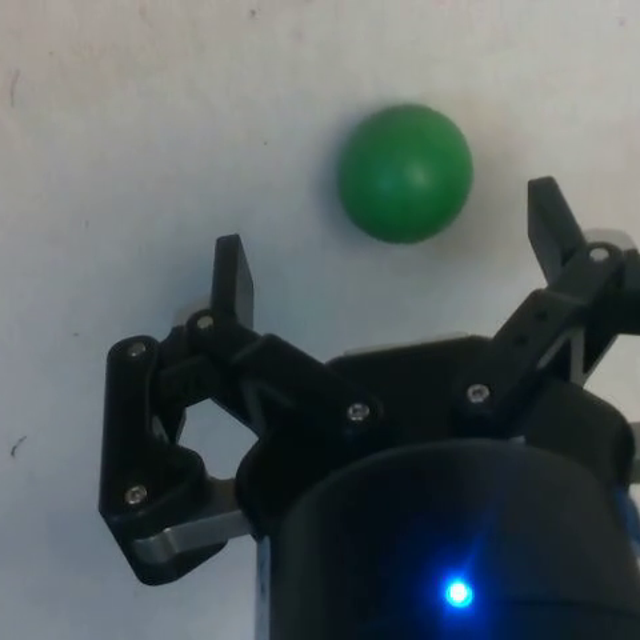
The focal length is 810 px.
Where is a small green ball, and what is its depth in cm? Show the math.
Location: (406, 166)
Edge pixels: (405, 106), (405, 242)
Span in the image = 242 - 106 = 136 px
Real span ~ 4.2 cm
Distance from the camera = focal length * real span / span in the image = 810 * 4.2 / 136 = 25.0 cm
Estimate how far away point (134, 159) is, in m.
0.28
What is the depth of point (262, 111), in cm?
27.2
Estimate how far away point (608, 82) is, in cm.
26.7
